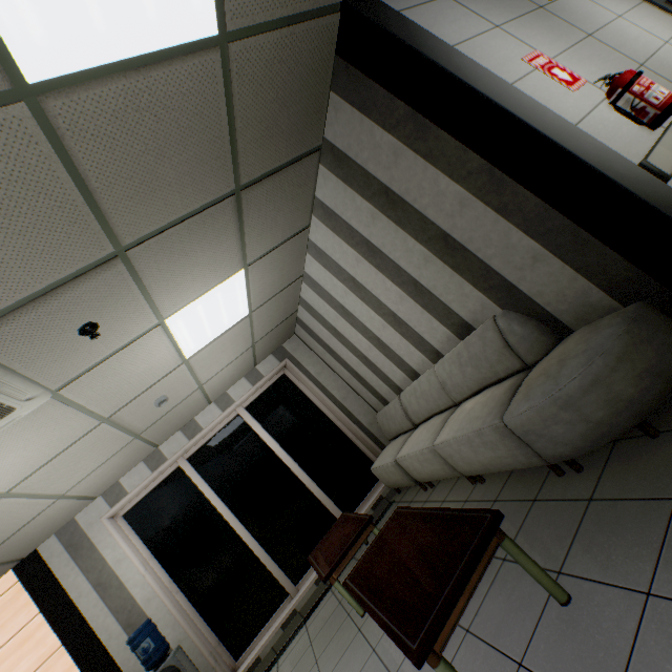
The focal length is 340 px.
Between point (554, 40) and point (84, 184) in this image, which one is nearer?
point (84, 184)

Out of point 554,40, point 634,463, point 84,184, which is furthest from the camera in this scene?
point 554,40

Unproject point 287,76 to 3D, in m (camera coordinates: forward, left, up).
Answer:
(2.30, 0.33, 1.78)

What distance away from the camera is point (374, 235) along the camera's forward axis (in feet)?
11.2

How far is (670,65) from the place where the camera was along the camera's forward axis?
9.32ft

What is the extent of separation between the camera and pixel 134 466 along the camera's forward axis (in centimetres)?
518

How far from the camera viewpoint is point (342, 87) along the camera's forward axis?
8.66ft

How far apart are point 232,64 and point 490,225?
1.99 metres

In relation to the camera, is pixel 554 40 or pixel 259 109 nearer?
pixel 259 109

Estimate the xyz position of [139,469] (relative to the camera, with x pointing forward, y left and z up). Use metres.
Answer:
(5.20, 3.04, -2.07)

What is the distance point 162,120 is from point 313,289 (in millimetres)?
3221

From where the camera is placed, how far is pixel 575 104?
87.5 inches

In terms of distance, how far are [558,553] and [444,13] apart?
3757mm

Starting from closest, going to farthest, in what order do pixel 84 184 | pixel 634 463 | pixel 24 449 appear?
1. pixel 84 184
2. pixel 634 463
3. pixel 24 449

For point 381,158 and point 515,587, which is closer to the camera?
point 515,587

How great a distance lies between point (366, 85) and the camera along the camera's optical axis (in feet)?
8.18

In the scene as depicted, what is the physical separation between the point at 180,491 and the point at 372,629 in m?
3.62

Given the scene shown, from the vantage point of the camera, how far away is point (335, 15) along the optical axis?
7.41ft

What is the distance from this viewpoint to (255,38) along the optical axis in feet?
6.43

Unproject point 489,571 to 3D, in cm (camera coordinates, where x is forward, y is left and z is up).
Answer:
(234, -107, -164)

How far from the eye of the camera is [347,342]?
17.5ft

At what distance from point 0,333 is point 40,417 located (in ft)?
3.74

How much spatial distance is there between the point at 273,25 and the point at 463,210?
1.72 metres
